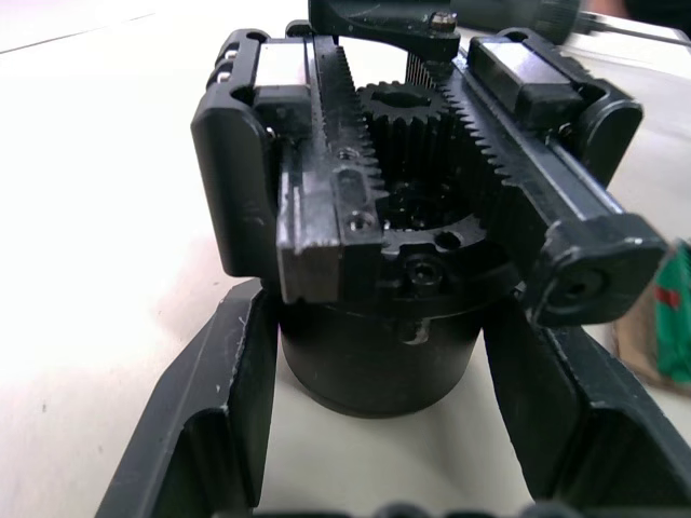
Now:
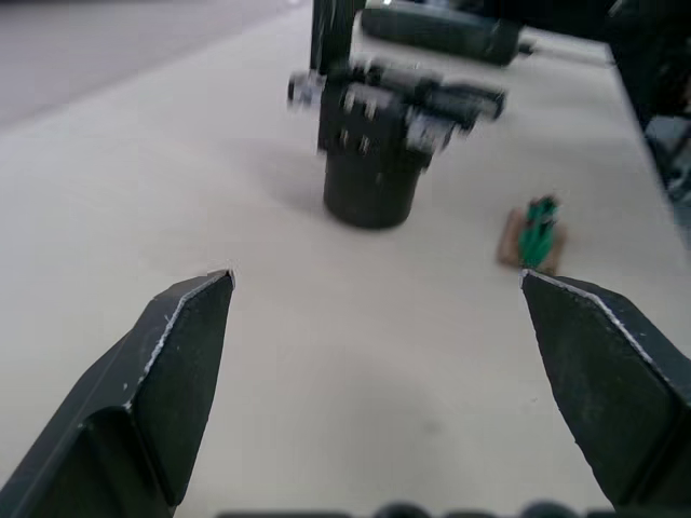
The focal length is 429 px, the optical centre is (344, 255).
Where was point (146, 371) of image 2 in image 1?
on the gripper
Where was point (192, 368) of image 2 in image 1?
on the gripper
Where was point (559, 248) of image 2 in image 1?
out of view
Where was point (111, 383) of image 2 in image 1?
on the gripper
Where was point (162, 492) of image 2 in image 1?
on the gripper
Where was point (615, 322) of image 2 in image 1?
on the gripper
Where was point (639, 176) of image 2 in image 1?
out of view
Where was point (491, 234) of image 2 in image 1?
hidden
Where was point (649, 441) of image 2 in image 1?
on the gripper
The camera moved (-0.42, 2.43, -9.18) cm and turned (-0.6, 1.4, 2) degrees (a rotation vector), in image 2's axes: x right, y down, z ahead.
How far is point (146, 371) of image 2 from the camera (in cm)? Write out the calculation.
In image 1: it moves with the camera, so can't triangulate
Depth ≈ 6.1 cm
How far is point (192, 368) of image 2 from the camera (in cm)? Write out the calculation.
In image 1: it moves with the camera, so can't triangulate
Depth ≈ 7.5 cm
